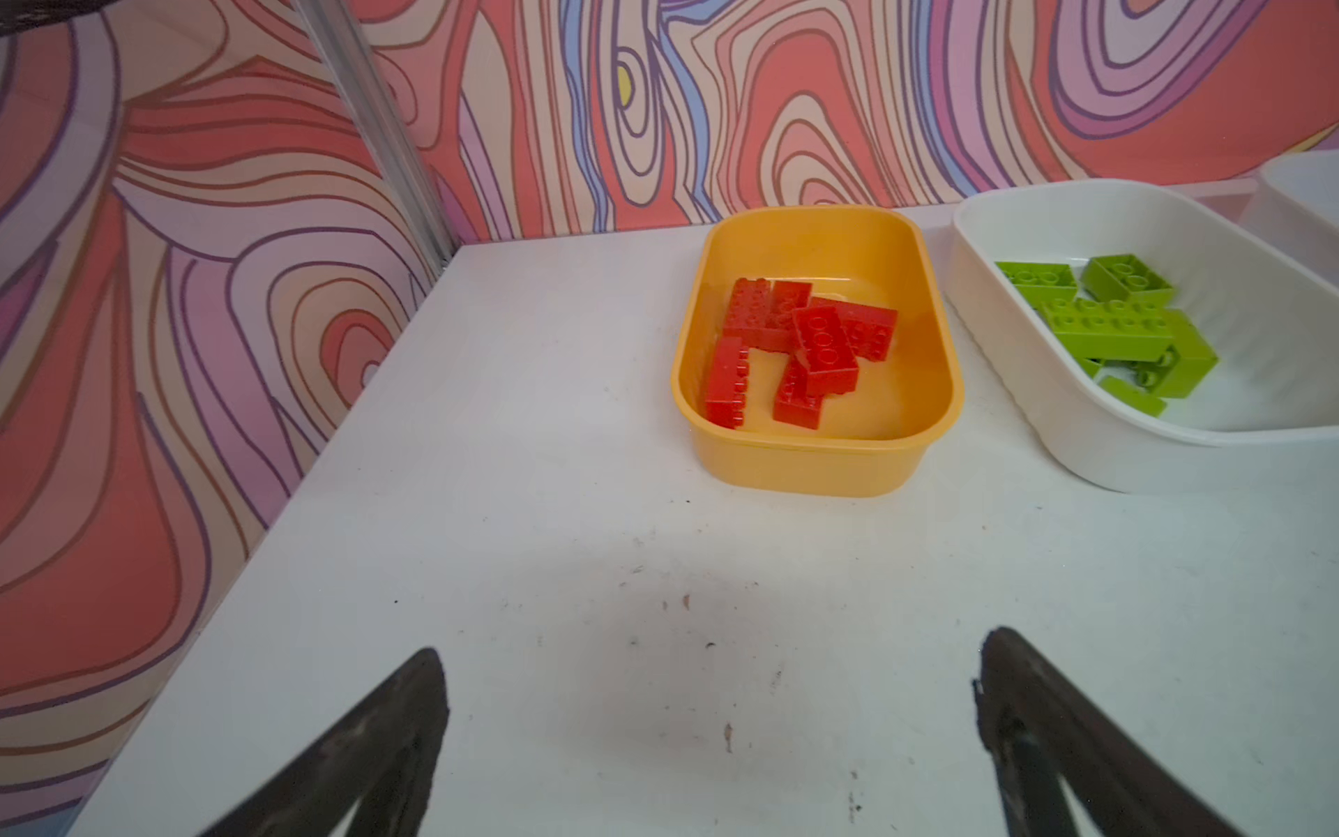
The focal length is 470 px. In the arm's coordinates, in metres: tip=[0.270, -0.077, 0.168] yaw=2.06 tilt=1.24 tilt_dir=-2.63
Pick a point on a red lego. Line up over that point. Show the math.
Red lego: at (825, 353)
Spot straight below the gripper: (699, 802)
Error right in the image ≈ 0.097 m
Error up in the image ≈ 0.209 m
Image right, in the arm's axes = (cos(yaw), sin(yaw)) = (cos(2.06), sin(2.06)) = (-0.470, 0.883)
Image up, in the arm's axes = (-sin(yaw), cos(yaw)) = (-0.883, -0.470)
Move = error right * image right + error up * image up = 0.097 * (-0.470, 0.883) + 0.209 * (-0.883, -0.470) = (-0.230, -0.013) m
Goal = tip + move = (0.270, -0.077) + (-0.230, -0.013) = (0.040, -0.090) m
Length of the move = sqrt((-0.230)^2 + (-0.013)^2) = 0.230 m
Lined up already (within 0.02 m)? 0.230 >= 0.02, so no
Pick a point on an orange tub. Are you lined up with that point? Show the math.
Orange tub: at (848, 248)
Spot straight below the gripper: (699, 802)
Error right in the image ≈ 0.151 m
Error up in the image ≈ 0.350 m
Image right, in the arm's axes = (cos(yaw), sin(yaw)) = (cos(2.06), sin(2.06)) = (-0.470, 0.883)
Image up, in the arm's axes = (-sin(yaw), cos(yaw)) = (-0.883, -0.470)
Move = error right * image right + error up * image up = 0.151 * (-0.470, 0.883) + 0.350 * (-0.883, -0.470) = (-0.380, -0.031) m
Goal = tip + move = (0.270, -0.077) + (-0.380, -0.031) = (-0.110, -0.108) m
Length of the move = sqrt((-0.380)^2 + (-0.031)^2) = 0.381 m
Lined up (within 0.02 m)? 0.381 >= 0.02, so no
